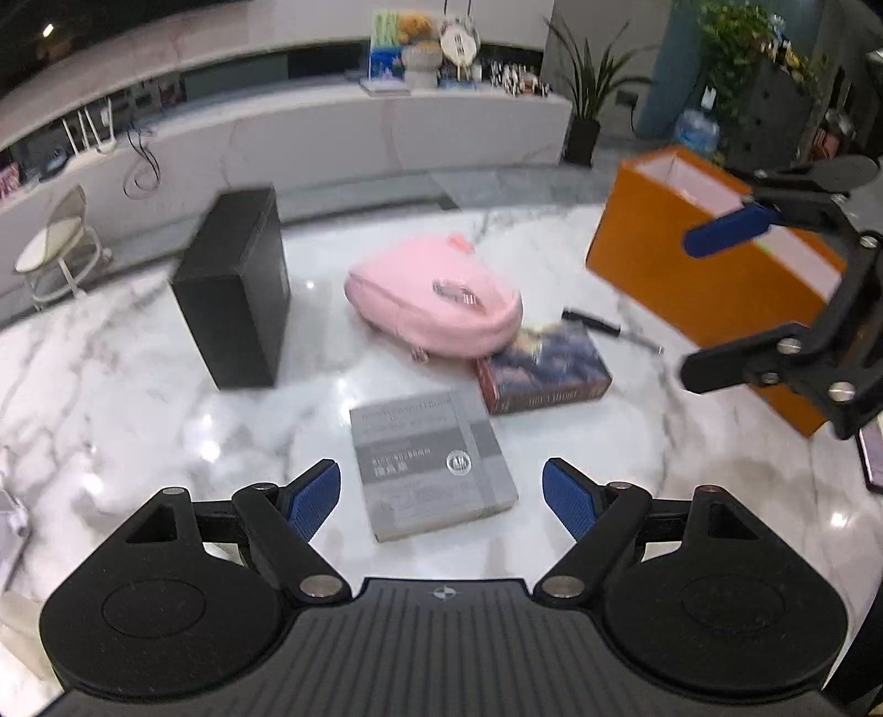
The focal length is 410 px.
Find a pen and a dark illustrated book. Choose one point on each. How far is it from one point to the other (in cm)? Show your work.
Pen: pixel (607, 328), depth ≈ 32.2 cm
Dark illustrated book: pixel (547, 364), depth ≈ 26.5 cm
Difference in the image plane ≈ 7.4 cm
Depth difference = 32.2 - 26.5 = 5.7 cm
Total distance = sqrt(difference in the image plane^2 + depth difference^2) = sqrt(7.4^2 + 5.7^2) = 9.3 cm
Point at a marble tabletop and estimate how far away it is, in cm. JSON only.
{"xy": [138, 397], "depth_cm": 24.0}
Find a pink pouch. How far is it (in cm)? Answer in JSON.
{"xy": [436, 301], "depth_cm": 25.9}
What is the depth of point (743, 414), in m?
0.286
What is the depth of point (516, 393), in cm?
24.9
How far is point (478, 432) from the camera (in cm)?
23.6
